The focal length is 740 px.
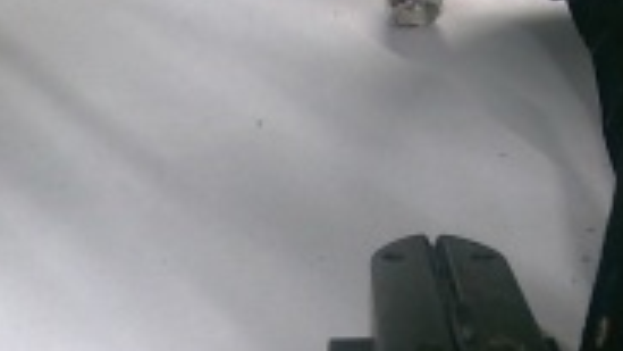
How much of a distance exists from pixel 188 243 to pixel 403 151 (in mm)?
44

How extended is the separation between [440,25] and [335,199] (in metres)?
0.05

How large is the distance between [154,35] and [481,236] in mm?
87

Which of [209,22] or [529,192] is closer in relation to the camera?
[529,192]

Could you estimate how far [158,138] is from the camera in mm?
151

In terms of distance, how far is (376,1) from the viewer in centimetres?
17.3

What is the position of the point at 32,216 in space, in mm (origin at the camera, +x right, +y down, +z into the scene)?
(-51, 8, 141)

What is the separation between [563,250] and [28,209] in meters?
0.10

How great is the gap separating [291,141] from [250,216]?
0.063ft

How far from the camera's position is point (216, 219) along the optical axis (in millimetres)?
137

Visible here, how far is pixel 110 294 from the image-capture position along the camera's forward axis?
5.06 inches

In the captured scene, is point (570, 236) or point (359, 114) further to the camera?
point (359, 114)

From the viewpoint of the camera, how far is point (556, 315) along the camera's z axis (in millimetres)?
119

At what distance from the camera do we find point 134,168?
14.6 centimetres

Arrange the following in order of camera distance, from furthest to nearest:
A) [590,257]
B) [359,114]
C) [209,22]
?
[209,22] → [359,114] → [590,257]

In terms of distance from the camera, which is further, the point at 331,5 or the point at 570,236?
the point at 331,5

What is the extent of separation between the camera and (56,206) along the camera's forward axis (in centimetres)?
14.2

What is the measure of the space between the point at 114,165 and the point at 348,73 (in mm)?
51

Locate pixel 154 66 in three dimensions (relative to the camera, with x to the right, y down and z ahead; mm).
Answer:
(-33, -23, 164)

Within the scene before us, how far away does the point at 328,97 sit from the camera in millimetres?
155

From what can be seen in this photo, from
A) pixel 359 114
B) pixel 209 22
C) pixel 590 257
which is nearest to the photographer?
pixel 590 257

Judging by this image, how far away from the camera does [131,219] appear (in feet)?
0.46

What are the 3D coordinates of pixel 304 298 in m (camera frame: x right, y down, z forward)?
(-0.001, 0.021, 0.125)
